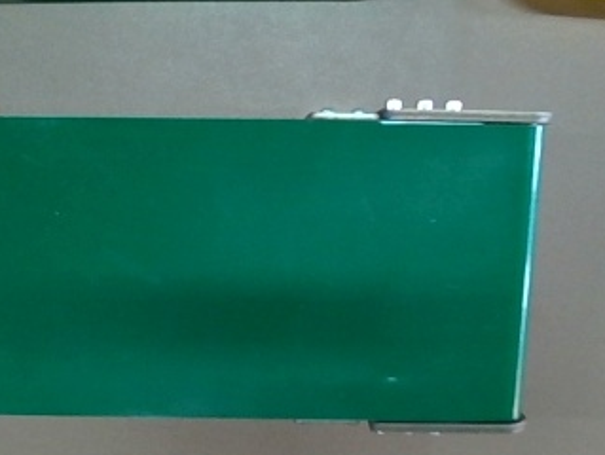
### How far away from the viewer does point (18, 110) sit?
around 0.420 metres

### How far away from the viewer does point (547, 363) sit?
around 0.440 metres

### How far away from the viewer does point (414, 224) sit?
around 0.359 metres

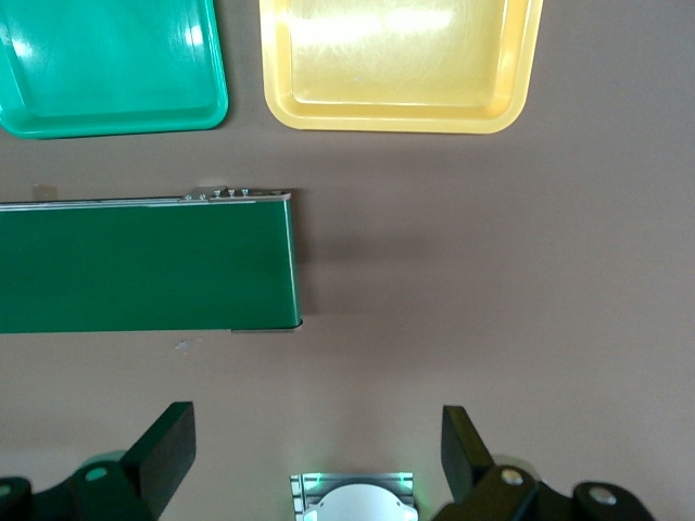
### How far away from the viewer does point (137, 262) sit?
around 0.456 metres

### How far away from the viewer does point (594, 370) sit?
around 0.584 metres

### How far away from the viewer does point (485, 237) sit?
around 0.509 metres

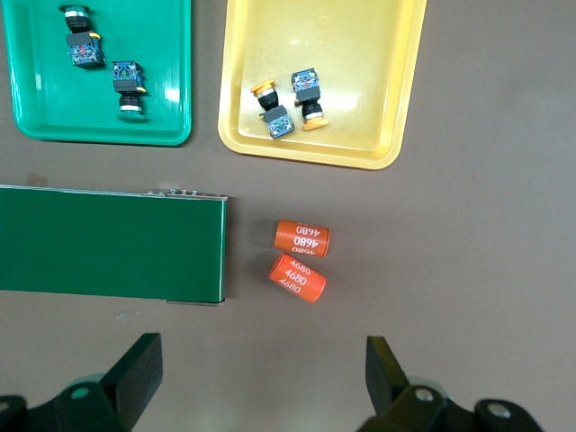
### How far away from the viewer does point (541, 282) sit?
around 0.576 metres

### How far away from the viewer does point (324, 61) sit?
around 0.504 metres

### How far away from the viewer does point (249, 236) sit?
around 0.558 metres

